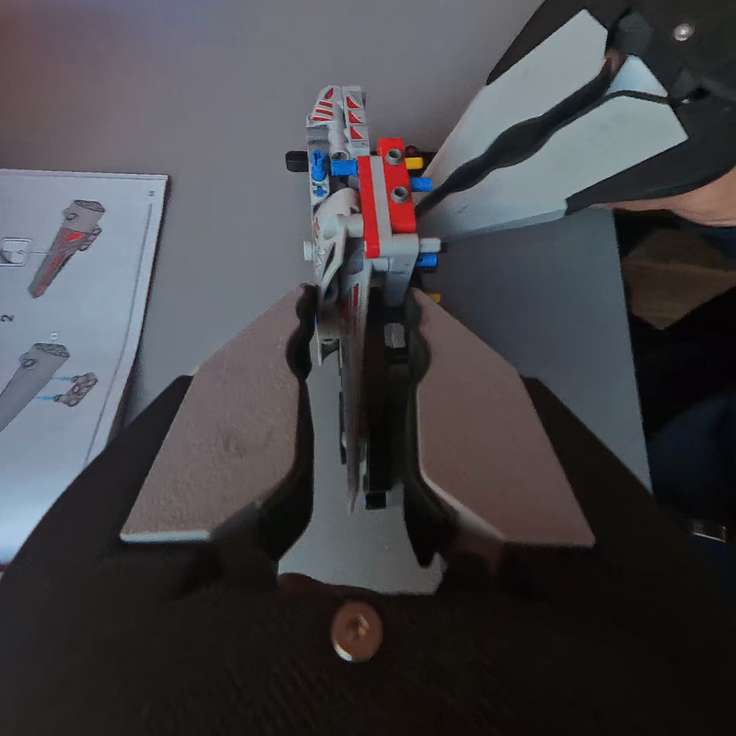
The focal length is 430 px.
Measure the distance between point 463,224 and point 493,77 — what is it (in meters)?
0.056

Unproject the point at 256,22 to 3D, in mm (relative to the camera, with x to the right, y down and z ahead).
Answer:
(-75, -230, 263)

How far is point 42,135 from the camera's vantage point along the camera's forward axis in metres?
0.229

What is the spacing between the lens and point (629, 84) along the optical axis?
0.149 meters

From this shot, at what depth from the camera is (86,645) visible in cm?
5.4

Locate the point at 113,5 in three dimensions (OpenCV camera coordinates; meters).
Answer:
(-0.167, -0.237, 0.257)

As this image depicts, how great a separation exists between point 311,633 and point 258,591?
10 millimetres

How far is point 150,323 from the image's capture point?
8.21 inches

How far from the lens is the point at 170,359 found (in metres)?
0.205

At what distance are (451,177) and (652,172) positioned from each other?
6.7 cm

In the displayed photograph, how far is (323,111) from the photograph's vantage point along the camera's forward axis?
0.154 m

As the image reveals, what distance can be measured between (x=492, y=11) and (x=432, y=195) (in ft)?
0.735

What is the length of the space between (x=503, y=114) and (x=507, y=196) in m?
0.032

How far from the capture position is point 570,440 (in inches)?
3.20

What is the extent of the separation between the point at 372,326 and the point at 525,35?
0.125 metres

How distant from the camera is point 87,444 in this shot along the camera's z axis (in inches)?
7.13

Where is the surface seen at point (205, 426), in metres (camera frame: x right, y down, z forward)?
(-0.031, 0.011, 0.082)

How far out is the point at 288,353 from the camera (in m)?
0.101
